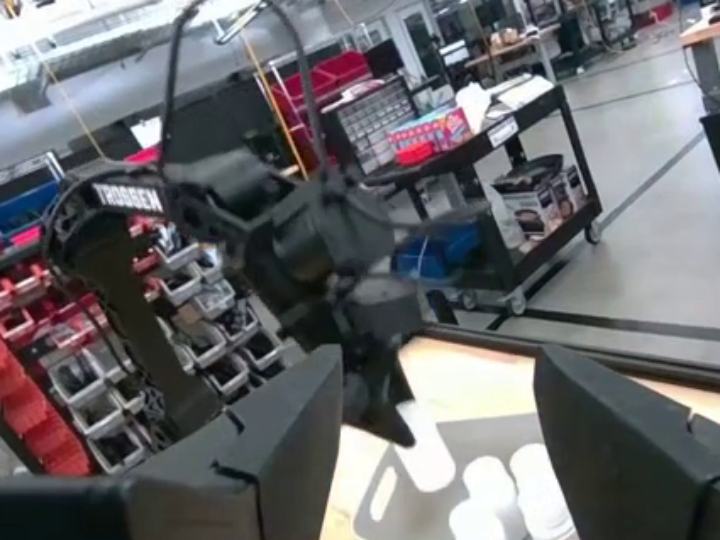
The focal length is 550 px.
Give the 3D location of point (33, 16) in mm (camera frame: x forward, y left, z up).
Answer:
(4185, 2452, 1909)

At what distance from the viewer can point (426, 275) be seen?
10.213 feet

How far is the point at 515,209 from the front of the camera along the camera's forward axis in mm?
2727

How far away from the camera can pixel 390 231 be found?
403mm

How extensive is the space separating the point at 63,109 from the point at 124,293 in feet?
15.823

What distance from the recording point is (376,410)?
0.422 metres

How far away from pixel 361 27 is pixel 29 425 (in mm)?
4411

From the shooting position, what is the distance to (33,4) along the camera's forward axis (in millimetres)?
3996

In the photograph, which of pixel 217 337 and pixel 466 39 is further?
pixel 466 39

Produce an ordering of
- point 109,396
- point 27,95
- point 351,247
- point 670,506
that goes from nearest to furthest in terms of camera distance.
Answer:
point 670,506, point 351,247, point 109,396, point 27,95

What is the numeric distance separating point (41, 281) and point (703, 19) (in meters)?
2.970

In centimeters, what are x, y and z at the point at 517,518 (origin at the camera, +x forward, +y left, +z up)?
(43.3, -12.7, -20.1)

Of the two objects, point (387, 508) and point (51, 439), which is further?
point (51, 439)

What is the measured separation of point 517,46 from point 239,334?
4.419 m

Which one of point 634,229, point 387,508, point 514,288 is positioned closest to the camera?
point 387,508

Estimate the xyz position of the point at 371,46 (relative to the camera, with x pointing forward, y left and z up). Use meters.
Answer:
(5.246, -0.119, 2.146)

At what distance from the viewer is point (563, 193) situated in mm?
2677

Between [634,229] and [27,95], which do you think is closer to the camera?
[634,229]

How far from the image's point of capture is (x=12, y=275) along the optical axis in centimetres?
215.7

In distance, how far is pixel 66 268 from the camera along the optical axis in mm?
571

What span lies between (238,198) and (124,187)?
138 mm

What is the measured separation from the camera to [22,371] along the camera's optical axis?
235.5cm

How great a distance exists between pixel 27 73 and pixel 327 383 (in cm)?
538.8
